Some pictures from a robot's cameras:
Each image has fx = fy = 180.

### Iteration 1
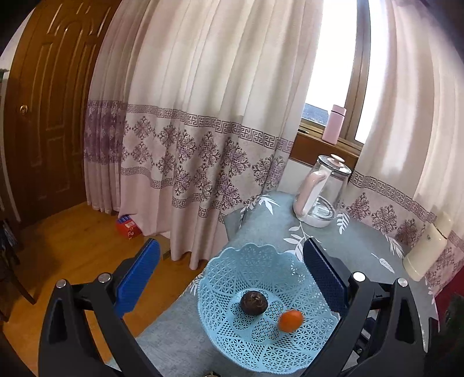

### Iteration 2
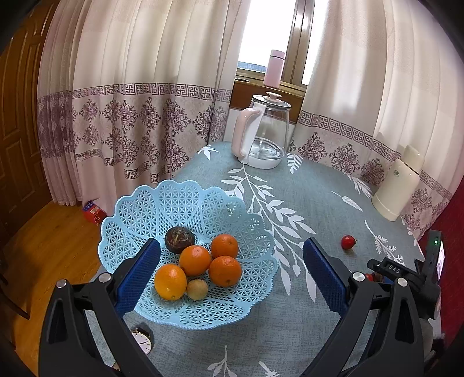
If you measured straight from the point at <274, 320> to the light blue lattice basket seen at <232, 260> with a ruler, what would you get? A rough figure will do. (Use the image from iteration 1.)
roughly 12 cm
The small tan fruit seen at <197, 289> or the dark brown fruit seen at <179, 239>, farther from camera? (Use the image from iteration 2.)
the dark brown fruit
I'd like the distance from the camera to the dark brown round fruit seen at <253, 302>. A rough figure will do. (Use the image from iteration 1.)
roughly 22 cm
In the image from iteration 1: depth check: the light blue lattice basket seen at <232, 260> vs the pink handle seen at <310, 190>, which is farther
the pink handle
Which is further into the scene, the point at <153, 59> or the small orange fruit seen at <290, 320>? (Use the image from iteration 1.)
the point at <153, 59>
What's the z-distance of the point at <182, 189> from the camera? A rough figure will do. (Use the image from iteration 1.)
roughly 83 cm
